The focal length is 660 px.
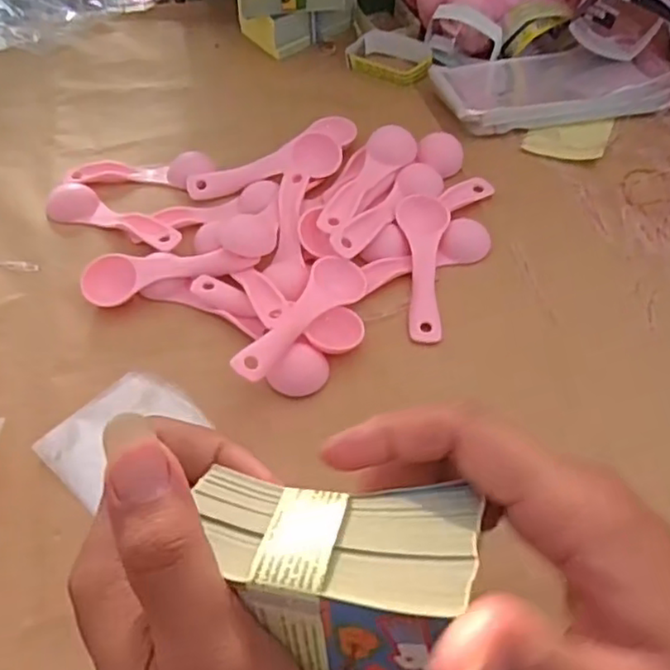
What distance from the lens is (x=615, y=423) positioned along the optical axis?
0.369 metres

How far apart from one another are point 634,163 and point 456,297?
0.655 feet

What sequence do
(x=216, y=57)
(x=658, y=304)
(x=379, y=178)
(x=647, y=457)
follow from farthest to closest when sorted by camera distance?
1. (x=216, y=57)
2. (x=379, y=178)
3. (x=658, y=304)
4. (x=647, y=457)

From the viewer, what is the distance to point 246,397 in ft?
1.264

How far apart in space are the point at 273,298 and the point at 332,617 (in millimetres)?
244

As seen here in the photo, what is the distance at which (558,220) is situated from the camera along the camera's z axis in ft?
1.517

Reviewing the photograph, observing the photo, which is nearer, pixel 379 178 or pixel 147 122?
pixel 379 178

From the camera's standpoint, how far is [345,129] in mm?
509

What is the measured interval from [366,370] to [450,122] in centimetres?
24.3

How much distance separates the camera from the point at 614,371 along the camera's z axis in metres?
0.389

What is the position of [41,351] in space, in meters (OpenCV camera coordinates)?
(-0.182, 0.010, 0.410)

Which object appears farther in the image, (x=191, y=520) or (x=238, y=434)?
(x=238, y=434)

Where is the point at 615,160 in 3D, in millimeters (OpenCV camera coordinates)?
(215, -134, 505)

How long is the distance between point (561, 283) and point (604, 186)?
0.111 metres

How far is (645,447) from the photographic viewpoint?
36.1cm

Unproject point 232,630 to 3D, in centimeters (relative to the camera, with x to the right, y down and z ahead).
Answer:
(-2.8, 8.1, 18.1)

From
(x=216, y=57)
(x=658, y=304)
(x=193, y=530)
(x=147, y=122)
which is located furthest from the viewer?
(x=216, y=57)

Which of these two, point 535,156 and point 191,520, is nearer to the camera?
point 191,520

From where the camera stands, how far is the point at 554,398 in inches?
14.86

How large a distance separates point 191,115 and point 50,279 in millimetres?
193

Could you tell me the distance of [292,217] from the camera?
1.470 feet

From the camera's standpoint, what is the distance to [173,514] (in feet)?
0.594

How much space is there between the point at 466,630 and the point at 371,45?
545 millimetres
